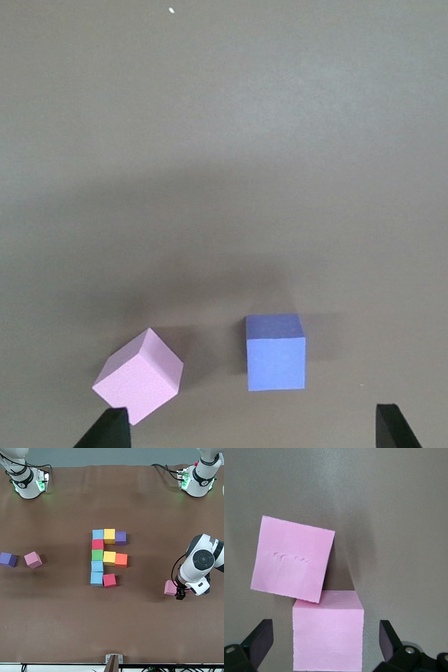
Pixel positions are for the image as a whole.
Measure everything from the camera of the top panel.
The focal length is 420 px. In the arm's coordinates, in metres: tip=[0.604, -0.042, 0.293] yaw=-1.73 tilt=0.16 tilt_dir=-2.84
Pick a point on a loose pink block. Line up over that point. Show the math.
Loose pink block: pixel (139, 377)
Where the gripper would land: (247, 244)
Gap right in the image ≈ -0.112 m
Gap up in the image ≈ -0.118 m
Image right, in the arm's axes = (cos(yaw), sin(yaw)) = (cos(-1.73), sin(-1.73)) = (-0.159, -0.987)
Image up, in the arm's axes = (-sin(yaw), cos(yaw)) = (0.987, -0.159)
Move = gap right * image right + gap up * image up = -0.112 * (-0.159, -0.987) + (-0.118) * (0.987, -0.159) = (-0.099, 0.129) m
Goal = tip + move = (0.604, -0.042) + (-0.099, 0.129) = (0.505, 0.087) m
Length of the move = sqrt((-0.099)^2 + 0.129^2) = 0.163 m
Lined up before the move (within 0.02 m)? 0.163 >= 0.02, so no
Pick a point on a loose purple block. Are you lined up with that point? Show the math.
Loose purple block: pixel (275, 351)
Where the gripper would land: (247, 244)
Gap right in the image ≈ 0.025 m
Gap up in the image ≈ -0.098 m
Image right, in the arm's axes = (cos(yaw), sin(yaw)) = (cos(-1.73), sin(-1.73)) = (-0.159, -0.987)
Image up, in the arm's axes = (-sin(yaw), cos(yaw)) = (0.987, -0.159)
Move = gap right * image right + gap up * image up = 0.025 * (-0.159, -0.987) + (-0.098) * (0.987, -0.159) = (-0.101, -0.009) m
Goal = tip + move = (0.604, -0.042) + (-0.101, -0.009) = (0.503, -0.051) m
Length of the move = sqrt((-0.101)^2 + (-0.009)^2) = 0.101 m
Lined up (within 0.02 m)? 0.101 >= 0.02, so no
